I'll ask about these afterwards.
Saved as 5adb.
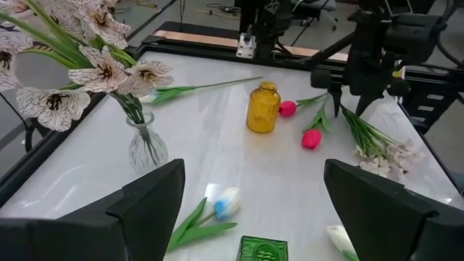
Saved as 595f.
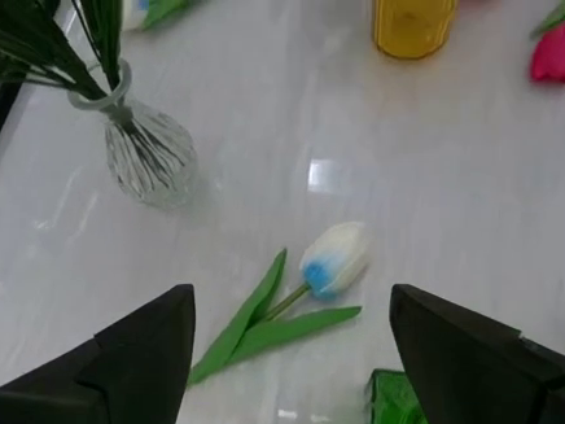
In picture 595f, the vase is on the left.
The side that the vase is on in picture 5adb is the left.
